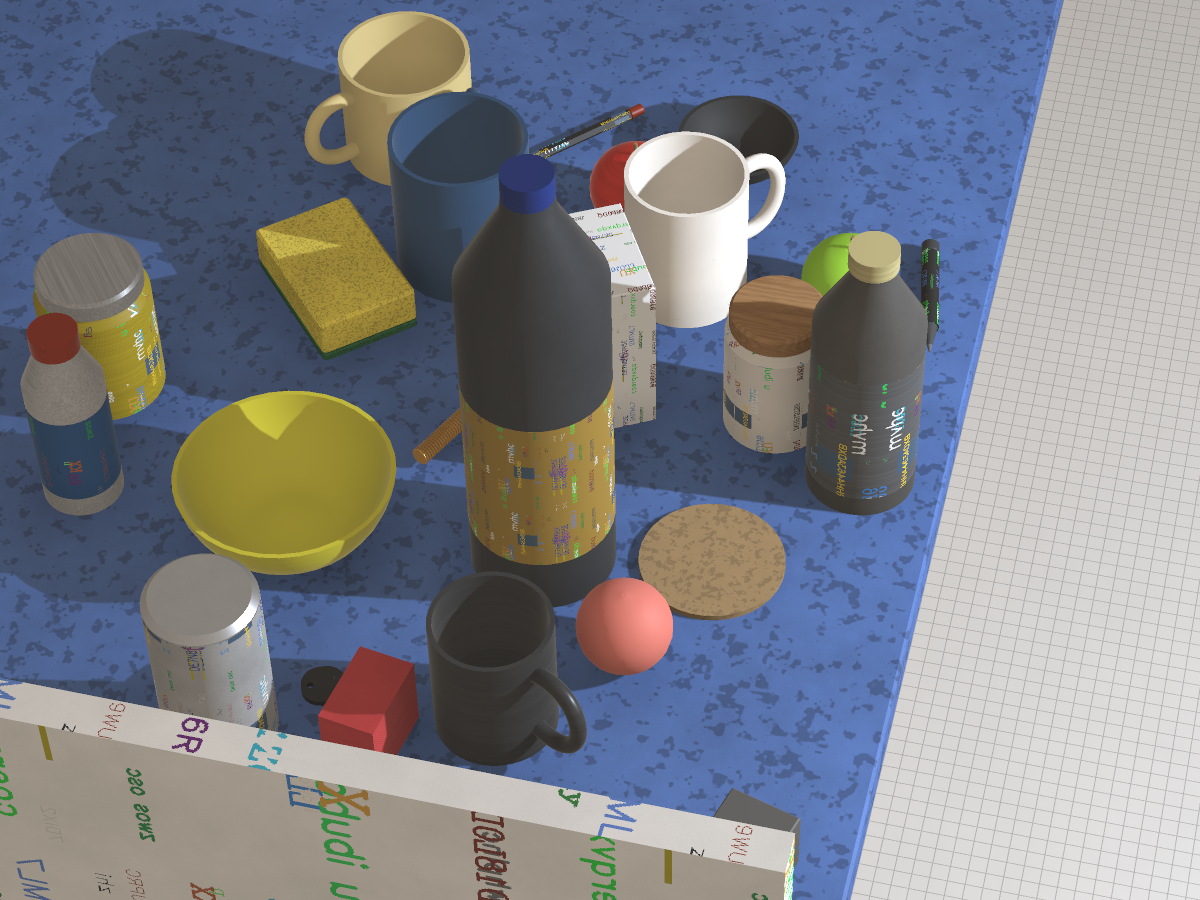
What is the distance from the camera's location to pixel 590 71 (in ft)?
7.229

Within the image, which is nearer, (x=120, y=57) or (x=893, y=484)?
(x=893, y=484)

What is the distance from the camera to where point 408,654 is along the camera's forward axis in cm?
185.6

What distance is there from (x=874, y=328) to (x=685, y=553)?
0.620 ft

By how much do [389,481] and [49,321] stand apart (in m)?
0.221

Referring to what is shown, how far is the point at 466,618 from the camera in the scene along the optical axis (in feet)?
5.921

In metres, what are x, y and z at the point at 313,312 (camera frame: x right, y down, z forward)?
(-0.182, -0.087, 2.003)

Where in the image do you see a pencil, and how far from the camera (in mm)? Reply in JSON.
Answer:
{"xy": [591, 131], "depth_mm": 2152}

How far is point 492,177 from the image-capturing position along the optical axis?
1.980 meters

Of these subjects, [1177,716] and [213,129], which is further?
[1177,716]

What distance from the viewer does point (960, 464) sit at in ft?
9.614

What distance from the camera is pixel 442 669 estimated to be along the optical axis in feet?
5.754

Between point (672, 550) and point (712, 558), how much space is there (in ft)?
0.082

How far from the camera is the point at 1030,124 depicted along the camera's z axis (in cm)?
216.2

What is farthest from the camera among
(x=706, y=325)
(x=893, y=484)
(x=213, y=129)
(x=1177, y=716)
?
(x=1177, y=716)

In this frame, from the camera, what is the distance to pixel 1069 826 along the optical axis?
2.654 metres

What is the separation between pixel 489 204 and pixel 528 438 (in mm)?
272

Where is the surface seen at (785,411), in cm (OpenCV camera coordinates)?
(11.3, -2.3, 192.3)

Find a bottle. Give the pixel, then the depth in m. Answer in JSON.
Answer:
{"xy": [537, 390], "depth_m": 1.738}
